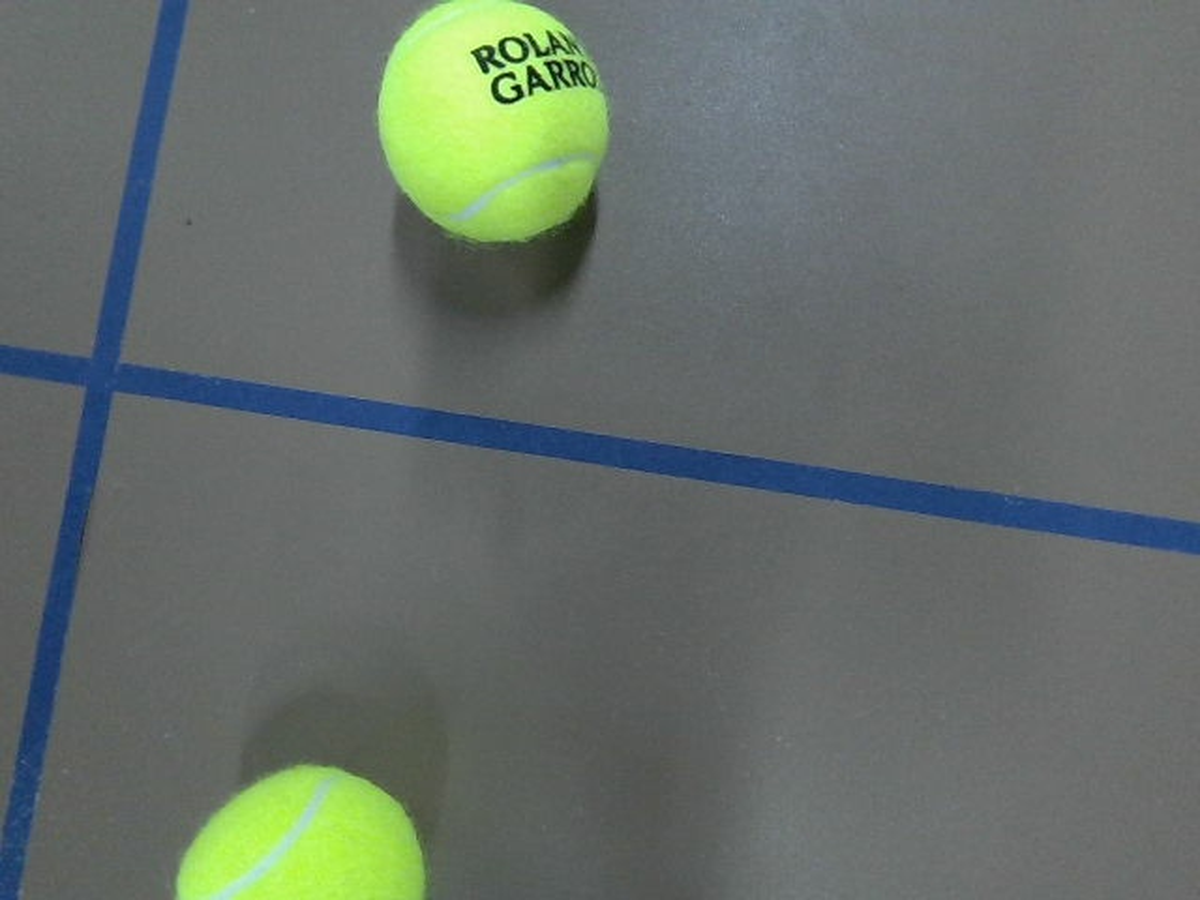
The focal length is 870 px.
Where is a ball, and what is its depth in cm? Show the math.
Location: (494, 107)
Edge pixels: (379, 120), (606, 120)
Size in the image = 606 - 379 = 227 px
Real size ≈ 6.5 cm
Distance from the camera = focal length × real size / size in the image = 870 × 6.5 / 227 = 24.9 cm
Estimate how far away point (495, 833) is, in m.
0.284
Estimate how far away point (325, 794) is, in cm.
24.5
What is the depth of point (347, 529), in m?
0.293
